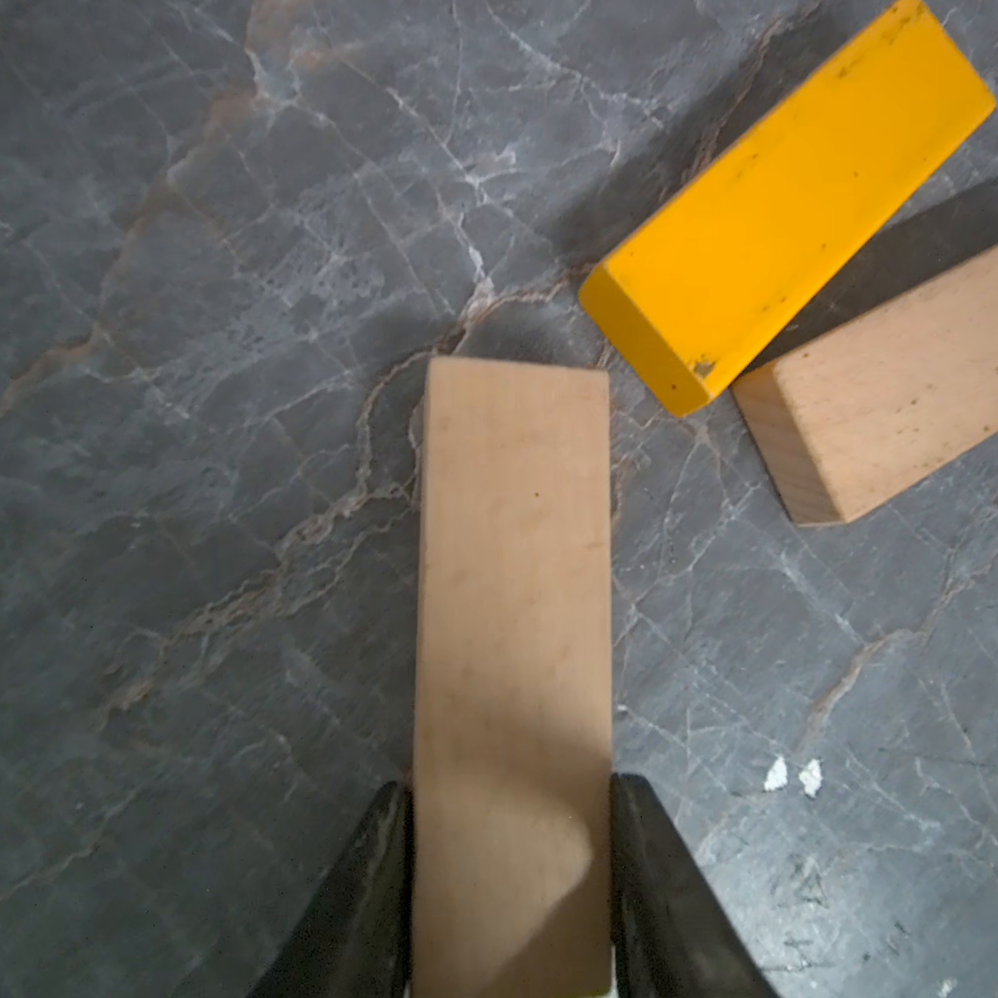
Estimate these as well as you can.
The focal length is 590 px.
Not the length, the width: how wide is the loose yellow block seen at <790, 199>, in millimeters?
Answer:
28 millimeters
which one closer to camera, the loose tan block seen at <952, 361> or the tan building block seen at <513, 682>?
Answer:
the tan building block
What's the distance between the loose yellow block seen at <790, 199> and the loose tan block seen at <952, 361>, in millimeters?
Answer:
41 millimeters
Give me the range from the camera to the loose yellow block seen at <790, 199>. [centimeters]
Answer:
10.3 centimeters
